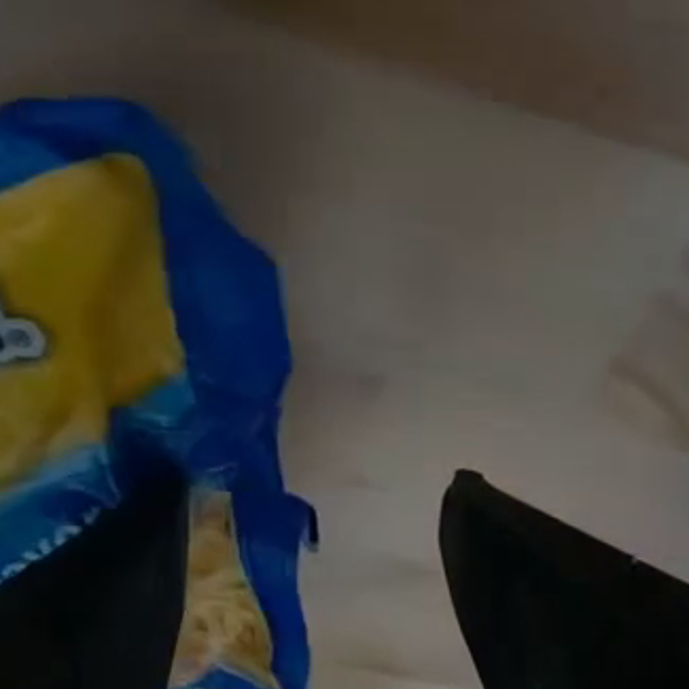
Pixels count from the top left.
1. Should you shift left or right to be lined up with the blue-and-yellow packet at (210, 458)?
Left
